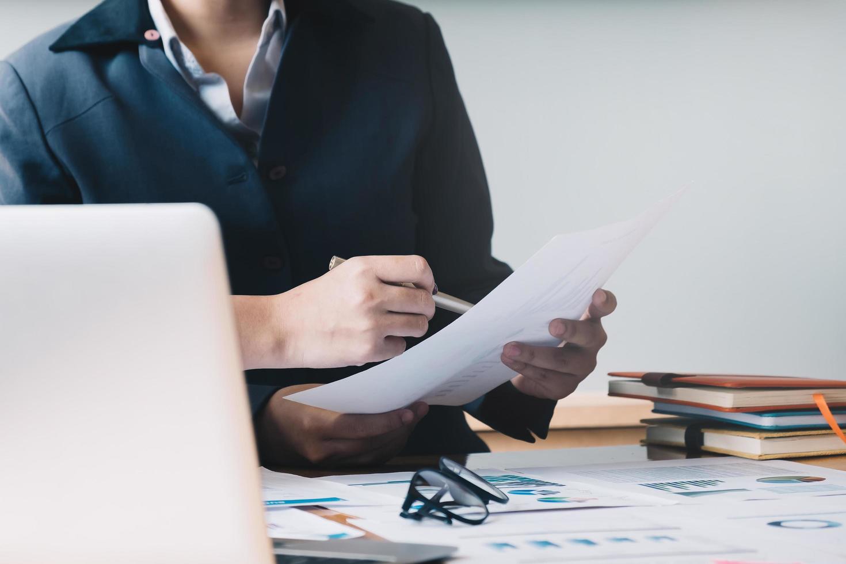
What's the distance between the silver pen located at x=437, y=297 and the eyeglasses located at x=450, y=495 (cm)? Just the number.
23.3
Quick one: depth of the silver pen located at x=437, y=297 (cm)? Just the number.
103.0
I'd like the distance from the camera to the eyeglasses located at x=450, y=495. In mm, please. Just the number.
844
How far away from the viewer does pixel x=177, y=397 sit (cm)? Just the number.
58.2
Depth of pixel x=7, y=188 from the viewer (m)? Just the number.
1.204
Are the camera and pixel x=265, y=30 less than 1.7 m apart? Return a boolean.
True
